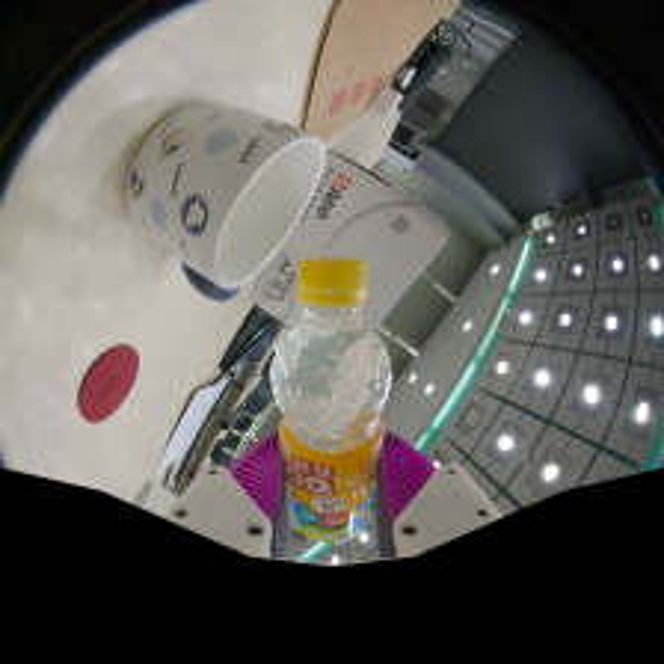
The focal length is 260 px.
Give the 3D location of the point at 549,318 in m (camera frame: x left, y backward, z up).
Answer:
(-2.517, -2.182, 0.146)

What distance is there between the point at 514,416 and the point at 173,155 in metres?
2.896

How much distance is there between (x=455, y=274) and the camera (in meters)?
5.016

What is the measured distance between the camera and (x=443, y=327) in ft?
16.436

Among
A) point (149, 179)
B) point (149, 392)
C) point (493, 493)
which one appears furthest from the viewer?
point (493, 493)

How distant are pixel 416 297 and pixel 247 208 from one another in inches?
211.88

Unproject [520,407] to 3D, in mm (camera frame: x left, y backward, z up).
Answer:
(-1905, -2021, -774)

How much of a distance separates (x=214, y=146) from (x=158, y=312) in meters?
0.185

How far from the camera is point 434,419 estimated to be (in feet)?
11.146

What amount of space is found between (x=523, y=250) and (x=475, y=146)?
189.6 centimetres

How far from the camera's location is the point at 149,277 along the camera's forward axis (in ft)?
0.537

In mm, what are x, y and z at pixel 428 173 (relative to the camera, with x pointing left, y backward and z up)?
(-1689, -3714, 2780)

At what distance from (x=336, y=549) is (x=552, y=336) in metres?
4.238

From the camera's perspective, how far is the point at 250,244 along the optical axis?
0.531 feet

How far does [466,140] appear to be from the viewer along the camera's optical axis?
2648 millimetres

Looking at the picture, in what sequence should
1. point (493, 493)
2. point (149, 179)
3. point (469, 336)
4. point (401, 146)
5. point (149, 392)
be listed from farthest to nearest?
point (469, 336), point (401, 146), point (493, 493), point (149, 392), point (149, 179)

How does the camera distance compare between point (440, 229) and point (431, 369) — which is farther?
point (431, 369)

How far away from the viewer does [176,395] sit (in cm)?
37.8

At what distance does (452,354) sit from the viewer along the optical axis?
4.050 metres

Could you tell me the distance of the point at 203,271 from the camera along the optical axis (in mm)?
107

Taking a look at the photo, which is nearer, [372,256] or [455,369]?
[372,256]

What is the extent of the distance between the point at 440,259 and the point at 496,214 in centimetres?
163.9
